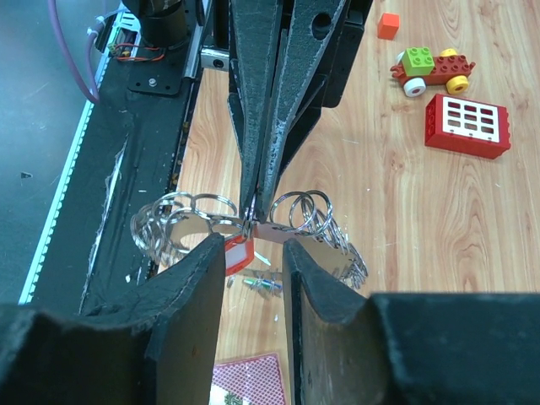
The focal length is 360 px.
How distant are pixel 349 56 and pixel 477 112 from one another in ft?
1.250

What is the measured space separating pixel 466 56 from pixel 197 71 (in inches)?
16.00

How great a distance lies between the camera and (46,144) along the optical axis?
44.9 cm

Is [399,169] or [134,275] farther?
[399,169]

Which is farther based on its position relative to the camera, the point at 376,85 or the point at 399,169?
the point at 376,85

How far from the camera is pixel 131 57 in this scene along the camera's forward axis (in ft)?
1.647

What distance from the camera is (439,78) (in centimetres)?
50.5

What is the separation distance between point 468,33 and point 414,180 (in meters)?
0.289

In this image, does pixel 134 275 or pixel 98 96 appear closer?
pixel 134 275

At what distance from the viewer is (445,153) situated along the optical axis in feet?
1.594

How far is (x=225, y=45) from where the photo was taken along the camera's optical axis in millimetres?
191

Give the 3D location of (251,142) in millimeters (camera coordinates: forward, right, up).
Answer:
(147, -7, 25)

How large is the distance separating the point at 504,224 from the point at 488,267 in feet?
0.211

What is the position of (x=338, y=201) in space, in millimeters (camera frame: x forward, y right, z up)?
(451, 85, 2)

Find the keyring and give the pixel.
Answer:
(167, 226)

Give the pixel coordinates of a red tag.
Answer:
(238, 254)

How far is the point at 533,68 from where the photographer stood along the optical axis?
0.551 metres

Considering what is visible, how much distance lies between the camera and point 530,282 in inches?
16.90

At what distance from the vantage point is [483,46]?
561 mm
